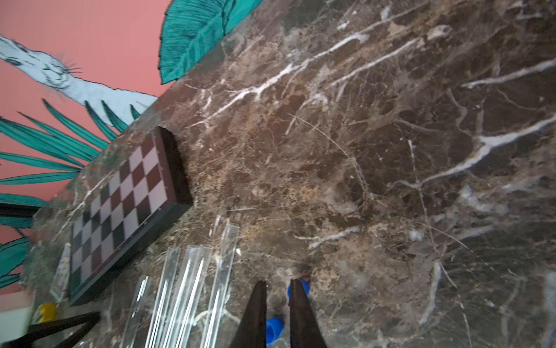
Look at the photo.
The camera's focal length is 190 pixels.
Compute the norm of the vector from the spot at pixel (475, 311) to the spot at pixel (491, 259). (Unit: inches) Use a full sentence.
A straight line from the spot at pixel (475, 311) to the spot at pixel (491, 259) would be 1.3 inches long.
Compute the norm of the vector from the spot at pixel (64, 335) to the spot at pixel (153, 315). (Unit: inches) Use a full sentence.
A straight line from the spot at pixel (64, 335) to the spot at pixel (153, 315) would be 10.3 inches long.
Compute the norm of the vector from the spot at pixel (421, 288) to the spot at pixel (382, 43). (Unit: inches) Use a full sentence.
A straight line from the spot at pixel (421, 288) to the spot at pixel (382, 43) would be 8.3 inches long.
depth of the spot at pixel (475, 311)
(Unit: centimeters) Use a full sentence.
The z-distance from the camera to the spot at pixel (475, 311) is 12.6 centimeters.
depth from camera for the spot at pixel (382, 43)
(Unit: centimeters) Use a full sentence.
In this image, the depth of the spot at pixel (382, 43) is roughly 19.7 centimeters.
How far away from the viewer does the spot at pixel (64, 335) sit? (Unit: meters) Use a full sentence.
From the lens, the spot at pixel (64, 335) is about 0.356 meters away.
